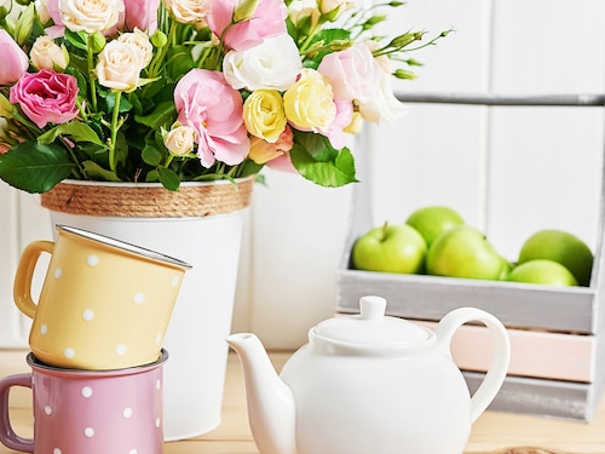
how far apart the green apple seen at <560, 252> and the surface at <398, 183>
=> 0.25 m
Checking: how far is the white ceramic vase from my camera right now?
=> 1.34 m
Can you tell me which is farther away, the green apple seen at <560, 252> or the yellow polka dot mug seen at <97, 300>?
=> the green apple
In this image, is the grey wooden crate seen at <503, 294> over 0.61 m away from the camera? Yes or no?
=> yes
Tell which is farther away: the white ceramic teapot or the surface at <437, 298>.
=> the surface at <437, 298>
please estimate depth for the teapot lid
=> 1.20 m
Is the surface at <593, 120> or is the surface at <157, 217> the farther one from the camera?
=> the surface at <593, 120>
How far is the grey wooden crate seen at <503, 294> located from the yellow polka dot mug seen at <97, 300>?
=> 0.45 m
